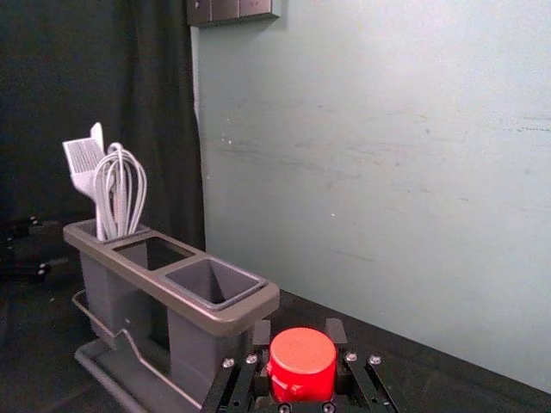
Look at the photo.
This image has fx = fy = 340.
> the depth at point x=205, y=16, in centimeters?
81.4 cm.
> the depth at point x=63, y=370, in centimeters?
36.3 cm.
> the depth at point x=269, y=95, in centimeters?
81.4 cm.
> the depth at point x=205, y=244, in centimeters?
106.4 cm.
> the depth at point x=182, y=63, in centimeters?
88.0 cm.
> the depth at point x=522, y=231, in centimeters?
58.8 cm.
